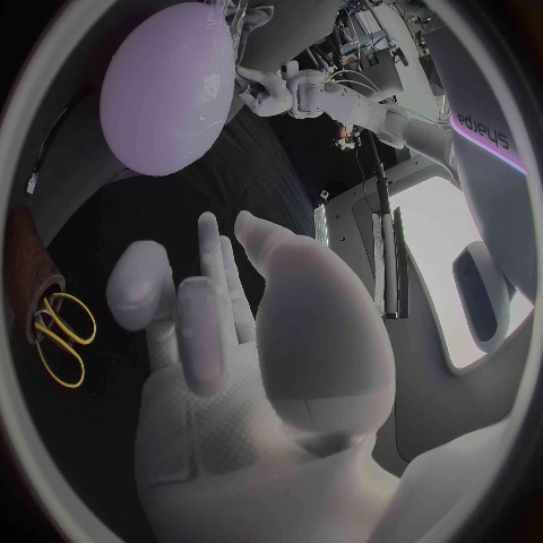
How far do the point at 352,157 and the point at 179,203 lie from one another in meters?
2.862

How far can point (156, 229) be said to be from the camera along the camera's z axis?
56.6 centimetres

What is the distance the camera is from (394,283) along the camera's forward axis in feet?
1.473

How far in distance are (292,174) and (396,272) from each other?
2415 millimetres

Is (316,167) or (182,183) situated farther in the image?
(316,167)

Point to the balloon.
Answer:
[170,85]

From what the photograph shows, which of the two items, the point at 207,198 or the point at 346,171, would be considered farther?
the point at 346,171

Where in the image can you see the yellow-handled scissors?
(54, 338)

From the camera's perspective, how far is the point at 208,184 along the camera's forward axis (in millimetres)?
882

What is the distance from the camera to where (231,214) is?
100.4 centimetres

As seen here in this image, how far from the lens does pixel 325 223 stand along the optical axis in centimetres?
252.8

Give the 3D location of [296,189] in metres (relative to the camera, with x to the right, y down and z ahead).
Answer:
(0.507, -1.116, 2.426)

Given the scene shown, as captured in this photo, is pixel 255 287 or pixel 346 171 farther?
pixel 346 171

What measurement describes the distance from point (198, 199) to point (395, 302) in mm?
1029

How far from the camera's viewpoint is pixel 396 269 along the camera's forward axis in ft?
1.503

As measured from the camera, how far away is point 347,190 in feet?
8.457

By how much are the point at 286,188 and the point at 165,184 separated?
1.708 metres

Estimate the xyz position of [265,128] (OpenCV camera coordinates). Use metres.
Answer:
(-0.031, -1.826, 2.024)

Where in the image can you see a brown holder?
[32,270]

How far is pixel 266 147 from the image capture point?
71.62 inches
